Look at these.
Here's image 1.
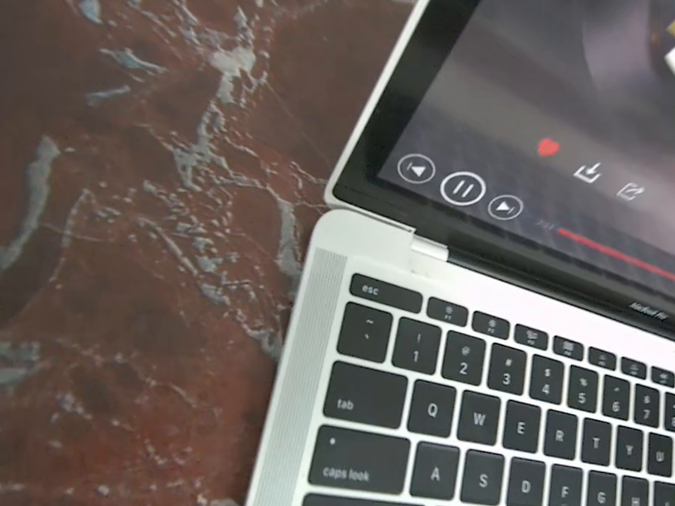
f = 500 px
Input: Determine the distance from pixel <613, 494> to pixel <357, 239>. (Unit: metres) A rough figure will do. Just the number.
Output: 0.14
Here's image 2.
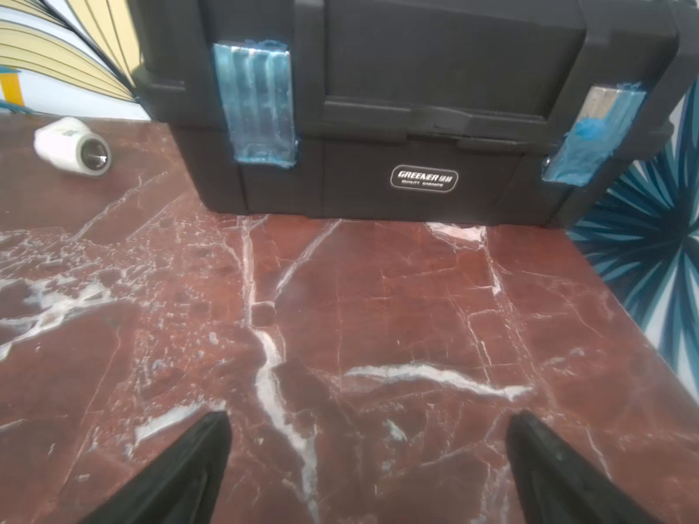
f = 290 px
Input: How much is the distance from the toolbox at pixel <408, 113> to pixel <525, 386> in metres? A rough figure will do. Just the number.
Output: 0.20
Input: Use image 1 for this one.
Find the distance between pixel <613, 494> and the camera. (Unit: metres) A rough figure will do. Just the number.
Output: 0.18
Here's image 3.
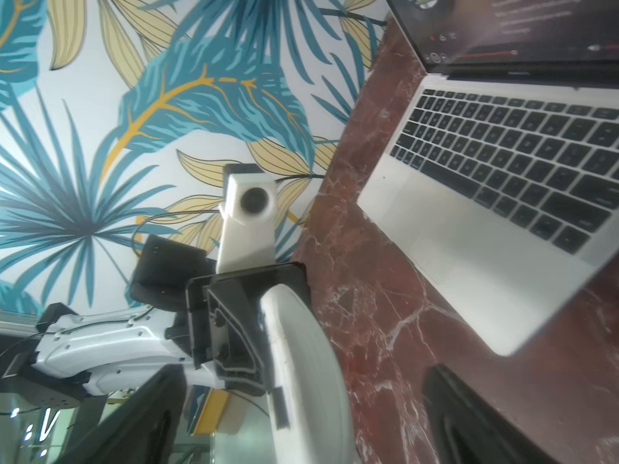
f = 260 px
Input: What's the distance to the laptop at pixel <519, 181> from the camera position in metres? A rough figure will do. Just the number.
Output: 0.25
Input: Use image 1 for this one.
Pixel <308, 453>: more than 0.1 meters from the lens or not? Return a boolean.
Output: true
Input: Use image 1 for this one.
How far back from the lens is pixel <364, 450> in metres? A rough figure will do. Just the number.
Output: 0.16
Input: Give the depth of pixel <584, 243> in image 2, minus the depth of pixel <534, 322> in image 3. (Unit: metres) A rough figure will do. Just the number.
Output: 0.14
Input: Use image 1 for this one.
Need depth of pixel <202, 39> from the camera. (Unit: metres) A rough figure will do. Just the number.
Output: 0.19
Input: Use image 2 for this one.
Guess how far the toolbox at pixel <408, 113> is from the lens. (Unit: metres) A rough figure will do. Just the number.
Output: 0.21
